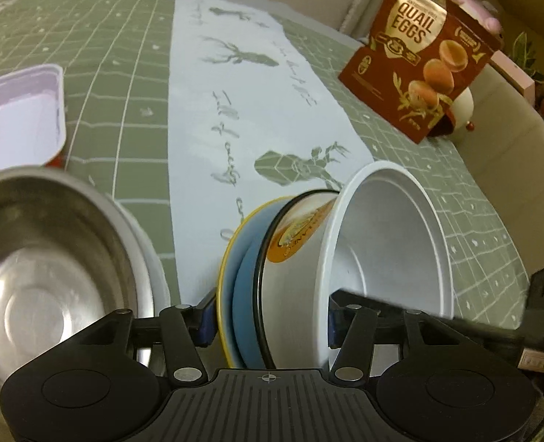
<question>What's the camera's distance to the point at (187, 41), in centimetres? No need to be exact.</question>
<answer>40cm.</answer>
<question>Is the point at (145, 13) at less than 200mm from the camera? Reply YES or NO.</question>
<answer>NO.</answer>
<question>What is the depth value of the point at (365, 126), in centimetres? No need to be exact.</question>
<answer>47cm.</answer>
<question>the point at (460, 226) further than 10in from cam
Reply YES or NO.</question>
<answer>YES.</answer>
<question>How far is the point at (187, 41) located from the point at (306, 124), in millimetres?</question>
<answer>272mm.</answer>
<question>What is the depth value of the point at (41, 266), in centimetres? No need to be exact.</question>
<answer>14cm.</answer>
